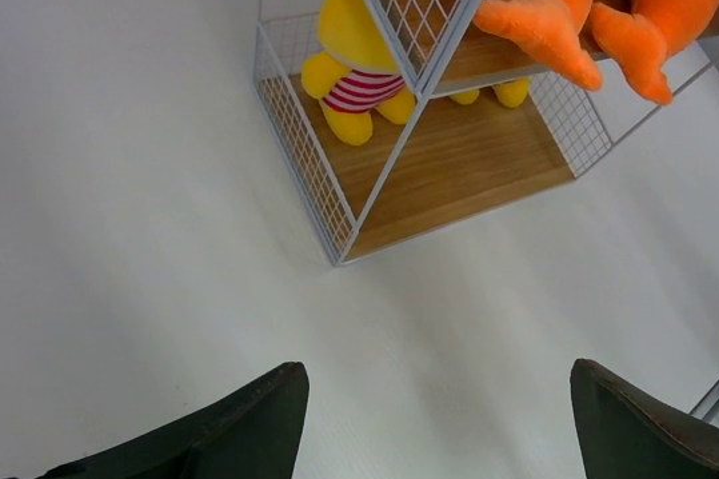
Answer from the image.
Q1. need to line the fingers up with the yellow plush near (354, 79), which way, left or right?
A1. left

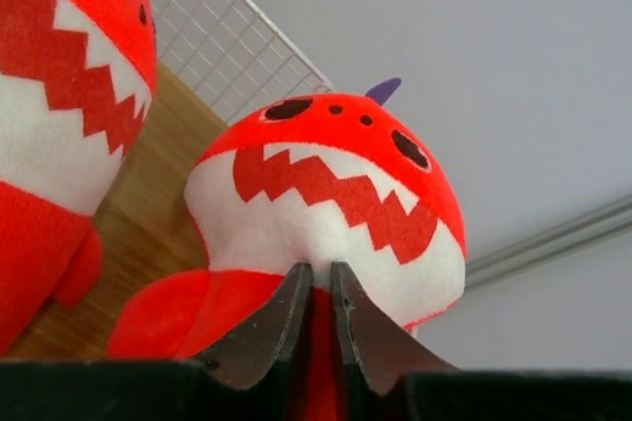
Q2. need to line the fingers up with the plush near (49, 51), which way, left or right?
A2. left

